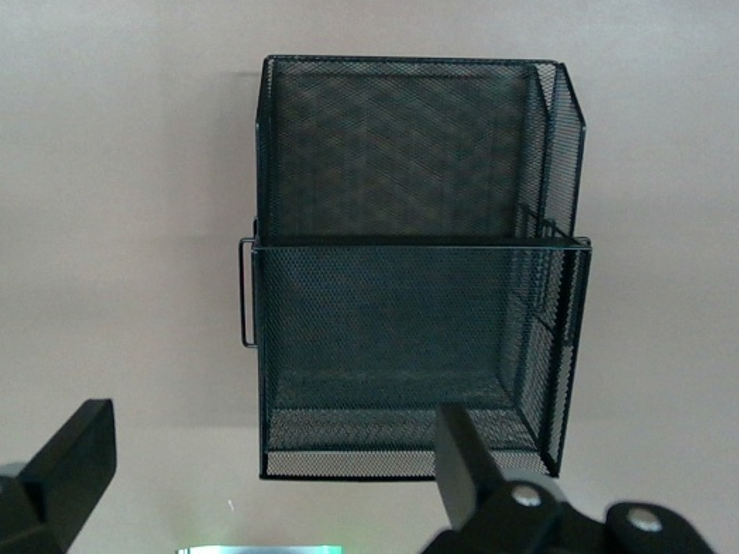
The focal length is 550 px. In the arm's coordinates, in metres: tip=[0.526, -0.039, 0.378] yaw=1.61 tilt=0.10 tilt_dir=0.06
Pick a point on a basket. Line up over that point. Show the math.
Basket: pixel (418, 265)
Spot straight below the gripper: (300, 195)
Error right in the picture ≈ 0.118 m
Error up in the picture ≈ -0.073 m
Picture right, in the arm's axes = (cos(yaw), sin(yaw)) = (cos(1.61), sin(1.61)) = (-0.039, 0.999)
Picture up, in the arm's axes = (-sin(yaw), cos(yaw)) = (-0.999, -0.039)
Move = error right * picture right + error up * picture up = 0.118 * (-0.039, 0.999) + (-0.073) * (-0.999, -0.039) = (0.068, 0.121) m
New position = tip + move = (0.526, -0.039) + (0.068, 0.121) = (0.594, 0.082) m
Length of the move = sqrt(0.068^2 + 0.121^2) = 0.139 m
Lined up before moving (within 0.02 m)? 0.139 >= 0.02, so no
